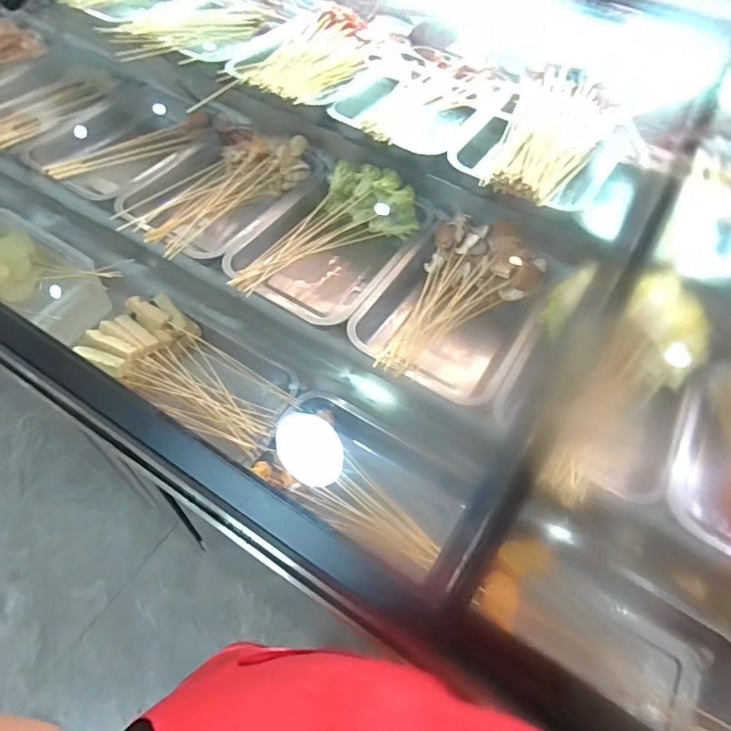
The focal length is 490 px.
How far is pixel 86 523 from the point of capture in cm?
133.2

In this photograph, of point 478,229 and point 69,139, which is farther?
point 69,139

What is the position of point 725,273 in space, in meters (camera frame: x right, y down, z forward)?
(0.554, -0.142, 0.762)

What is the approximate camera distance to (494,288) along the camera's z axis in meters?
0.720

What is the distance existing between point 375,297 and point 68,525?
1.156 metres

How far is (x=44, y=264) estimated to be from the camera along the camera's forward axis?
2.609 feet

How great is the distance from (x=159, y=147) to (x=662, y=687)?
1.078 m

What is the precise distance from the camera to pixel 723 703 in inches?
21.61

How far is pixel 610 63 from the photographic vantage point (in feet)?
3.380

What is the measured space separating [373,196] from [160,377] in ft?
1.384

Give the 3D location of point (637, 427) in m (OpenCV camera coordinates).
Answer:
(0.356, 0.081, 0.647)

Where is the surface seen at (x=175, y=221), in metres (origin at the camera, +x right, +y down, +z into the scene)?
(-0.286, -0.216, 0.743)

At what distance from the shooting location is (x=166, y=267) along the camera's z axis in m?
0.918

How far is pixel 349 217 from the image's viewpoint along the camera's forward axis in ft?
2.618

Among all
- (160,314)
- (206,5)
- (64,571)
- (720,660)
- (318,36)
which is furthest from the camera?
(64,571)

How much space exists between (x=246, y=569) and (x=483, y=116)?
1.143m

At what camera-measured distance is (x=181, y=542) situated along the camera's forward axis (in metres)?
1.289

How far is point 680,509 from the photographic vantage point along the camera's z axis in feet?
2.011

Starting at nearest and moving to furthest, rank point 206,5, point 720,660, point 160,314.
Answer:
point 720,660
point 160,314
point 206,5

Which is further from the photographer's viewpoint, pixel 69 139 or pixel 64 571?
pixel 64 571

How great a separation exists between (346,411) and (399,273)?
0.216m

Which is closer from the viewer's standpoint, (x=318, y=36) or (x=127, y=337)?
(x=127, y=337)

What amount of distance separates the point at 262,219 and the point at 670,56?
2.803 feet
